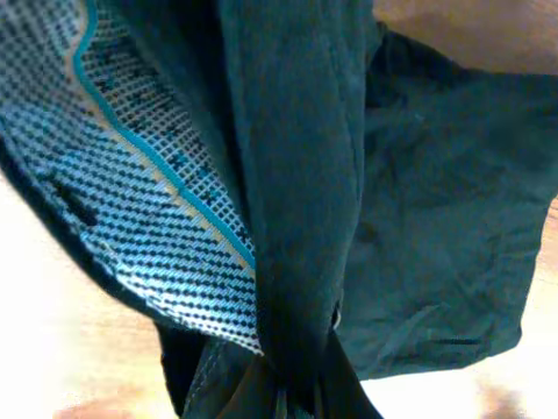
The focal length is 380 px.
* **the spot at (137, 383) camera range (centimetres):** 34.5
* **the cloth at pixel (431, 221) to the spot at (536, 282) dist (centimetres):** 16.0
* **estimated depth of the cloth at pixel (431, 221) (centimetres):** 34.5
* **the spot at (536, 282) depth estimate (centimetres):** 39.0
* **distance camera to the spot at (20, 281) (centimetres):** 30.4
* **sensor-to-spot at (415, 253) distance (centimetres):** 35.3
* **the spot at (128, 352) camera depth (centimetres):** 33.4
